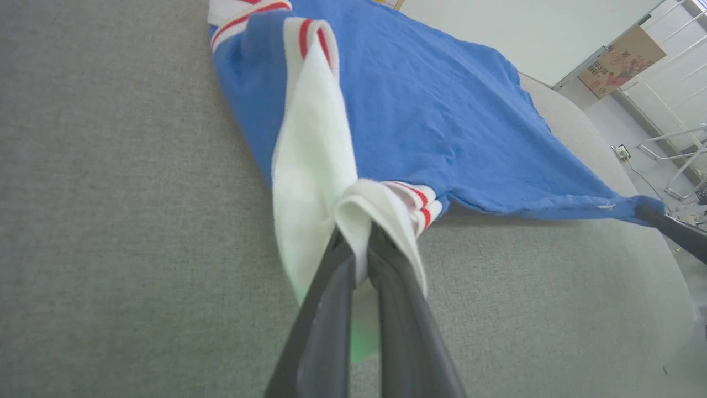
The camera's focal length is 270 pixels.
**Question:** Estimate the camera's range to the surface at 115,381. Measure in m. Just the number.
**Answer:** 0.097

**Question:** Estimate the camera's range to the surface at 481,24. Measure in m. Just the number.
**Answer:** 1.094

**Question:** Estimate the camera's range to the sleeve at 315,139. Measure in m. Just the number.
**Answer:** 0.105

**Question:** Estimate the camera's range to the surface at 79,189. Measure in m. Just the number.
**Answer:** 0.115

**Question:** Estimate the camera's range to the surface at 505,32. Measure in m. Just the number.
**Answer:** 1.149

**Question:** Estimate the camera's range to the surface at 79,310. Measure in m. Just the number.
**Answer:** 0.100

